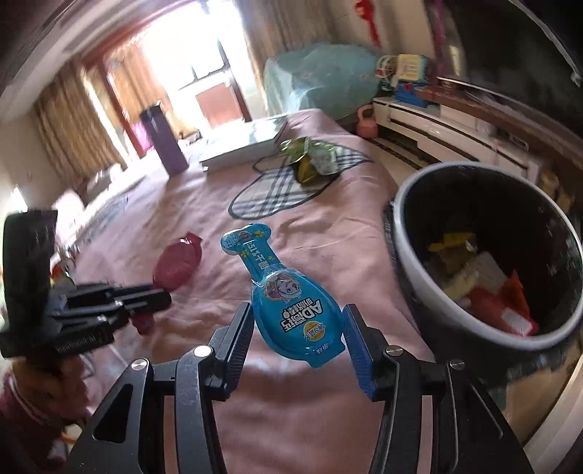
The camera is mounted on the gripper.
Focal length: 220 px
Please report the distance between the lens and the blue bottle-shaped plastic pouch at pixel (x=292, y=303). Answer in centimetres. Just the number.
11.6

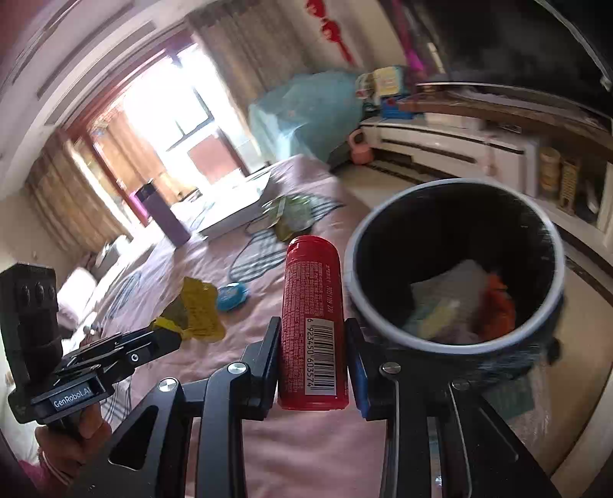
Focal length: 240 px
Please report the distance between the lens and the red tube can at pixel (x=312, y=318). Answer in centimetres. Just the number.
10.1

